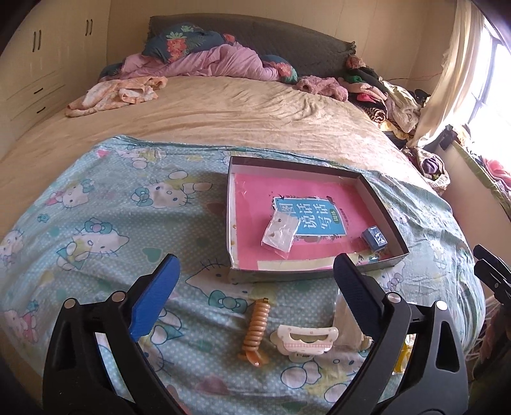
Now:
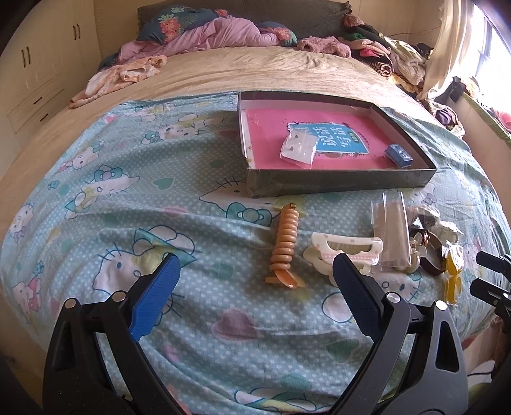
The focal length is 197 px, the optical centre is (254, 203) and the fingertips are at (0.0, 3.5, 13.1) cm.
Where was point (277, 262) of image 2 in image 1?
[248, 346]
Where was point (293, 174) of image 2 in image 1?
[270, 273]
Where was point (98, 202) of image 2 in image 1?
[90, 261]
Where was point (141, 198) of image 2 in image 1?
[133, 270]
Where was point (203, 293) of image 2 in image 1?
[189, 362]
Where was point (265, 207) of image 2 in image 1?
[242, 297]
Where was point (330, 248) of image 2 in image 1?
[292, 338]
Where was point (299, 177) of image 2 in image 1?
[275, 274]
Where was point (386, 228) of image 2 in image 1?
[344, 318]
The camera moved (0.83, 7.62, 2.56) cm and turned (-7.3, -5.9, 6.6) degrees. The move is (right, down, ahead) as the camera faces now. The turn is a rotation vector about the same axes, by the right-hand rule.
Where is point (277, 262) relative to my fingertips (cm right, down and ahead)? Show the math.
Same point in image 1: (248, 346)
Lens distortion: too large to triangulate
Depth by eye ≈ 15.6 cm
Right of the camera ≈ 1.9 cm
Down from the camera ≈ 4.9 cm
Offset = (right, down, depth) − fingertips = (1.9, 4.9, 15.6) − (0.0, 3.5, 13.1) = (1.9, 1.4, 2.5) cm
Between the fingers? no
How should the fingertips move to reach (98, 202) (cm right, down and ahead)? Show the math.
Same point in image 1: (90, 261)
Lens distortion: too large to triangulate
Depth by eye ≈ 19.1 cm
Right of the camera ≈ -19.8 cm
Down from the camera ≈ -0.1 cm
Offset = (right, down, depth) − fingertips = (-19.8, -0.1, 19.1) − (0.0, 3.5, 13.1) = (-19.8, -3.6, 6.0) cm
Between the fingers? no
